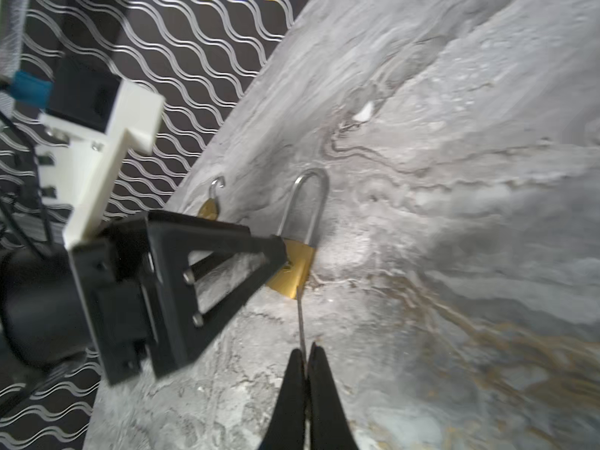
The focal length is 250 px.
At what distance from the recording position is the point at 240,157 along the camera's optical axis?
419 mm

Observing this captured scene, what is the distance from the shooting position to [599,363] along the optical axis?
0.311 ft

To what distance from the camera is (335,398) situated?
70 millimetres

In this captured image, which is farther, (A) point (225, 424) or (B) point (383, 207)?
(A) point (225, 424)

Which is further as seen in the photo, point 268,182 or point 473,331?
point 268,182

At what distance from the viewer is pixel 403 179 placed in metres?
0.181

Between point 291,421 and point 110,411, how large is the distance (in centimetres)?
64.2

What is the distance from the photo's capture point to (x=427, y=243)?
15.5cm

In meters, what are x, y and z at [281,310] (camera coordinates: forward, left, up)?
(0.236, 0.017, -0.074)

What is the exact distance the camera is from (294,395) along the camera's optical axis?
7.1cm

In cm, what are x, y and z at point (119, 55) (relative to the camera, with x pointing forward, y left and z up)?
(47.6, 33.8, 30.0)

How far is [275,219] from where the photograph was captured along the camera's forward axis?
288 millimetres

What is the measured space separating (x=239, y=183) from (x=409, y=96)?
26.5cm

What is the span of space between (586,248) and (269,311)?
0.220m

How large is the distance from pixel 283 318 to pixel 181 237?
0.137 metres

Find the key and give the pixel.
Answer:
[300,319]

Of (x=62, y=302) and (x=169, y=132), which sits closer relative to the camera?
(x=62, y=302)

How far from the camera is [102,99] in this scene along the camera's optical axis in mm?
128
